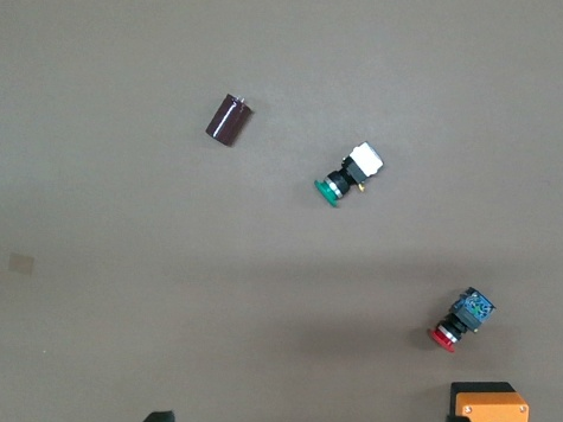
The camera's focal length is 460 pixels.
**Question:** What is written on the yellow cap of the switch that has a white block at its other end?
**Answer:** The cap of that switch is green rather than yellow, and no writing can be seen on it.

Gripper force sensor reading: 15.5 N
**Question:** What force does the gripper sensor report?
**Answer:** The gripper sensor reports a force of 15.5 N.

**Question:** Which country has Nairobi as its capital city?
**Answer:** Kenya

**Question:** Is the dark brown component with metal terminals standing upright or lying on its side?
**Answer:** It is lying on its side.

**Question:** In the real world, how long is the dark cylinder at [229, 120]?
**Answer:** 2.1 in.

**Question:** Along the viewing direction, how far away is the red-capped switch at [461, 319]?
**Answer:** 21.6 in.

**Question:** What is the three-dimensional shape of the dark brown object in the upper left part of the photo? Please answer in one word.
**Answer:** Cylinder

